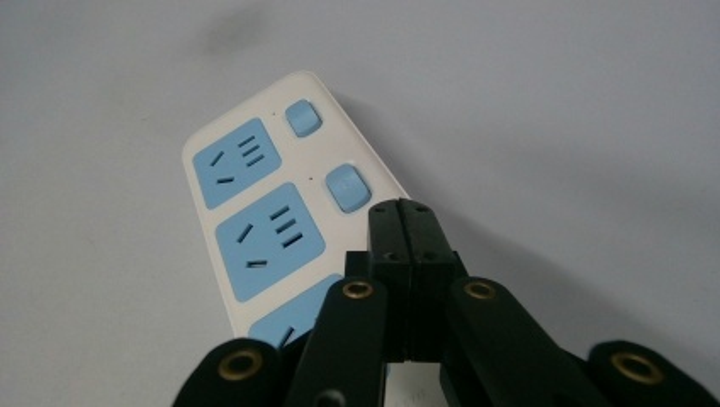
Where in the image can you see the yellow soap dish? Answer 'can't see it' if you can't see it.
can't see it
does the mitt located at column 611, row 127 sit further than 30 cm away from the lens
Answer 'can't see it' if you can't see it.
can't see it
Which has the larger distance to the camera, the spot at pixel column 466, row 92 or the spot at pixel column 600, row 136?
the spot at pixel column 466, row 92
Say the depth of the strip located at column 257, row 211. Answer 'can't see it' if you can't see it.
about 13.4 cm
